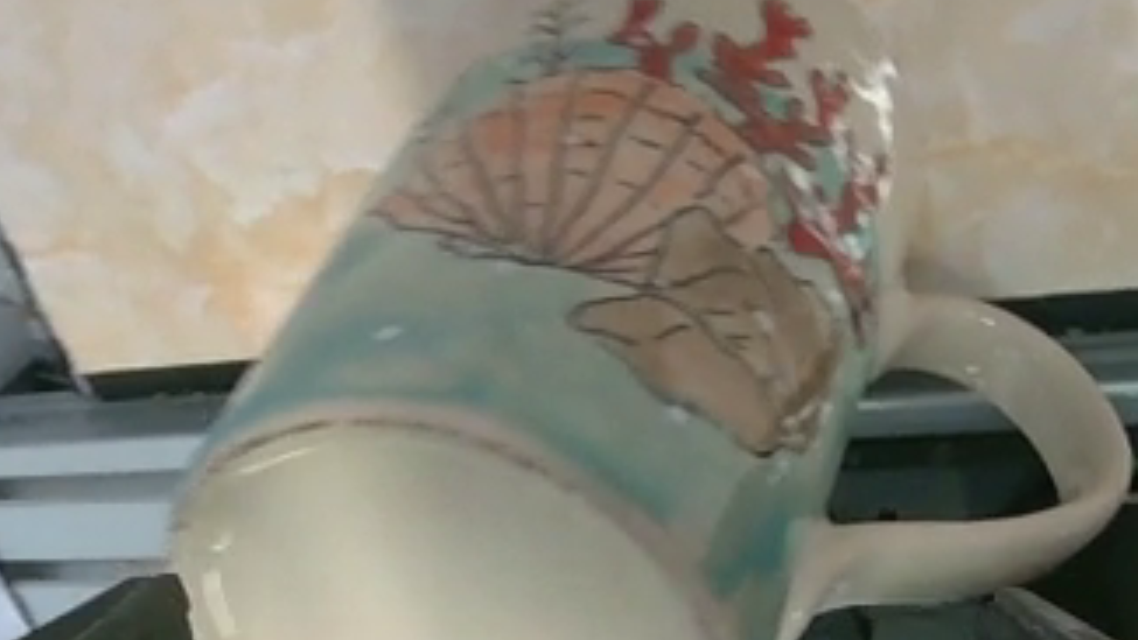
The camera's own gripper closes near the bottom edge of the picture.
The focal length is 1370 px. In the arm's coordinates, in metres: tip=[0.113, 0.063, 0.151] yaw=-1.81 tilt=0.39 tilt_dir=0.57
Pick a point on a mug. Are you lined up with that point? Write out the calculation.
Mug: pixel (498, 533)
Where the gripper would land: (590, 581)
Error right in the picture: about -0.010 m
Error up in the picture: about 0.005 m
Picture right, in the arm's axes = (cos(yaw), sin(yaw)) = (cos(-1.81), sin(-1.81)) = (-0.237, -0.972)
Picture up, in the arm's axes = (-sin(yaw), cos(yaw)) = (0.972, -0.237)
Move = error right * picture right + error up * picture up = -0.010 * (-0.237, -0.972) + 0.005 * (0.972, -0.237) = (0.007, 0.009) m
Goal = tip + move = (0.113, 0.063) + (0.007, 0.009) = (0.120, 0.072) m
Distance to move = sqrt(0.007^2 + 0.009^2) = 0.011 m
Lined up (within 0.02 m)? 0.011 < 0.02, so yes
